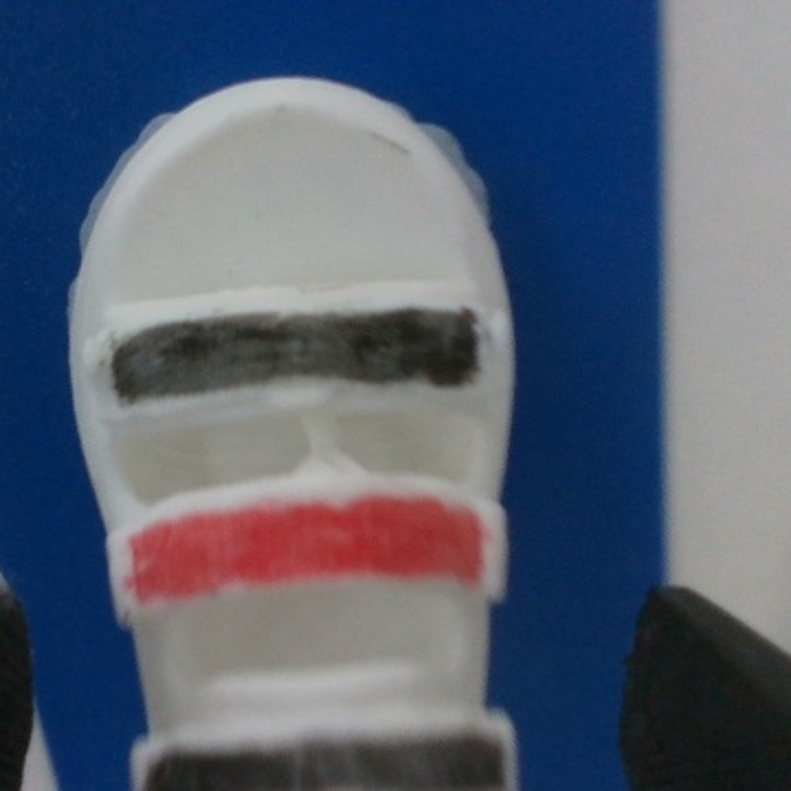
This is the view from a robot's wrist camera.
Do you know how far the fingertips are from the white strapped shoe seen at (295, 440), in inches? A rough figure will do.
1in
